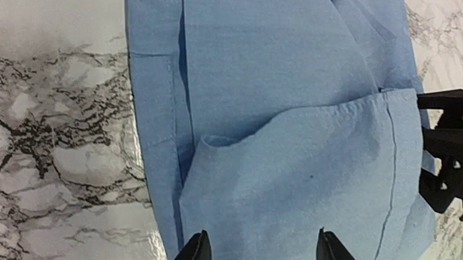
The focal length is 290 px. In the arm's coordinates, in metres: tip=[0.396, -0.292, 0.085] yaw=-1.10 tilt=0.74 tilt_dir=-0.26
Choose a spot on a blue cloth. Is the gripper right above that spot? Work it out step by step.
Blue cloth: pixel (273, 144)
Spot straight below the gripper: (213, 212)
Offset right in the picture ≈ 0.034 m
Offset up in the picture ≈ 0.034 m
Picture right, in the arm's axes = (cos(yaw), sin(yaw)) = (cos(-1.10), sin(-1.10)) = (0.454, -0.891)
Picture up, in the arm's axes = (-sin(yaw), cos(yaw)) = (0.891, 0.454)
Move = offset right * picture right + offset up * picture up = 0.034 * (0.454, -0.891) + 0.034 * (0.891, 0.454) = (0.046, -0.015) m
Target = tip + move = (0.396, -0.292) + (0.046, -0.015) = (0.442, -0.307) m
Distance to move = sqrt(0.046^2 + (-0.015)^2) = 0.048 m
Lined up (within 0.02 m)? 0.048 >= 0.02, so no
